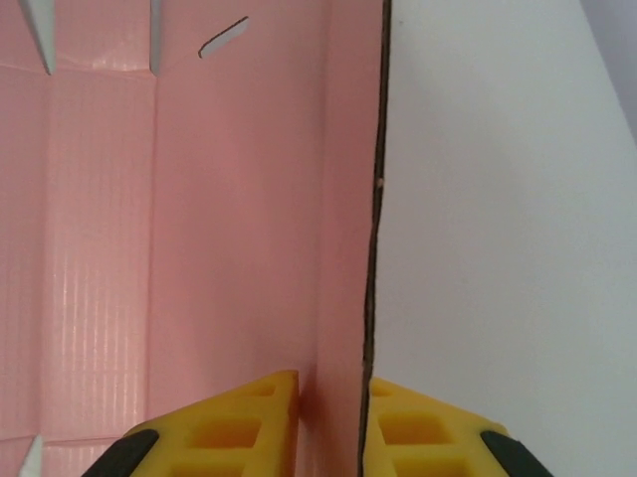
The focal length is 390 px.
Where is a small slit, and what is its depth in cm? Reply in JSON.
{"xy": [223, 37], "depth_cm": 17.1}
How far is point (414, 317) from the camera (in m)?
0.230
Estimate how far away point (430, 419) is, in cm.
7.0
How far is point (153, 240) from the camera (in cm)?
16.6
